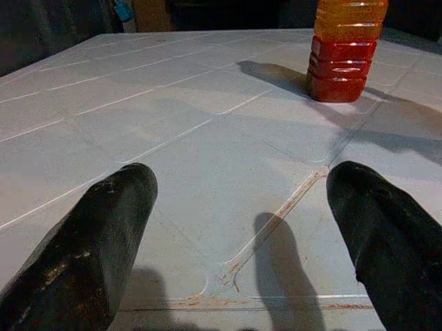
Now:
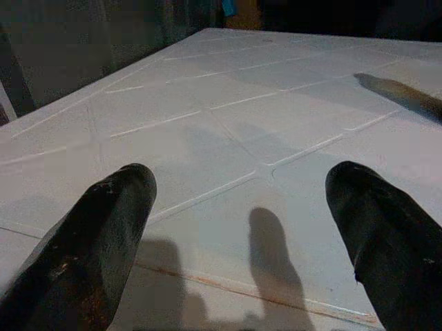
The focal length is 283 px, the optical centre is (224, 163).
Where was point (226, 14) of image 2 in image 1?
[122, 19]
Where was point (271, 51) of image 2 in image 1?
[162, 50]
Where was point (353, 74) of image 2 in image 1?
[237, 63]
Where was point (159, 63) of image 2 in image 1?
[33, 75]
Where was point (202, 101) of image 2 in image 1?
[71, 107]
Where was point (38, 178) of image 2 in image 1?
out of view
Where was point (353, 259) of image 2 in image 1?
on the gripper
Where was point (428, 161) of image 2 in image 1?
[286, 132]
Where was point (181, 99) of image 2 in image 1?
[48, 109]
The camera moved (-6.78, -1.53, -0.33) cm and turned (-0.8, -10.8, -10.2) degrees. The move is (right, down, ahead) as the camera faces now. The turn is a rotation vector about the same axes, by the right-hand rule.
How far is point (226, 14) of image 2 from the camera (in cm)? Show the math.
Match in image 1: (122, 19)
Lens distortion: small
Corrected for the turn = (122, 19) rotated by (0.8, 10.8, 10.2) degrees = (204, 9)
Parallax in x = 204 - 226 = -22 px
Pixels from centre = 204 - 224 = -20 px
Depth = (focal length * move right - pixels from centre * move ahead) / parallax = (283 * (-6.78) - (-20) * (-0.33)) / (-22) = (-1918.74 - 6.6) / (-22) = -1925.34 / (-22) = 87.5 cm
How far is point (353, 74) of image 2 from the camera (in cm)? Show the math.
Match in image 1: (237, 63)
Lens distortion: small
Corrected for the turn = (237, 63) rotated by (0.8, 10.8, 10.2) degrees = (310, 64)
Parallax in x = 310 - 353 = -43 px
Pixels from centre = 310 - 224 = 86 px
Depth = (focal length * move right - pixels from centre * move ahead) / parallax = (283 * (-6.78) - 86 * (-0.33)) / (-43) = (-1918.74 - (-28.38)) / (-43) = -1890.36 / (-43) = 44.0 cm
